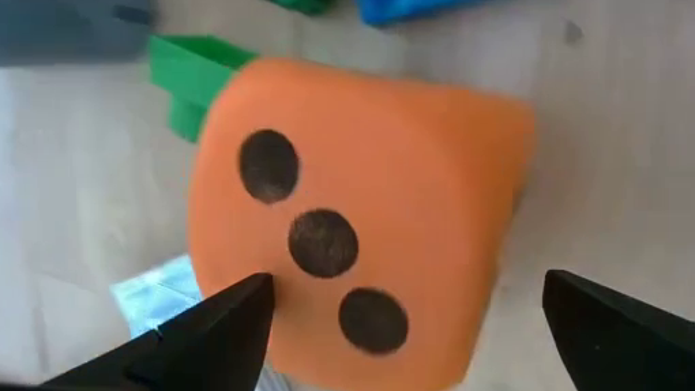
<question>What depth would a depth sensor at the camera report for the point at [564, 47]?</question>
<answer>About 14 centimeters.</answer>
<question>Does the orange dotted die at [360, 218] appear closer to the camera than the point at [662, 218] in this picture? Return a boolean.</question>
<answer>True</answer>
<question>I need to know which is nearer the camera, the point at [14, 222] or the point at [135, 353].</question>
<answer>The point at [135, 353] is the nearer one.</answer>
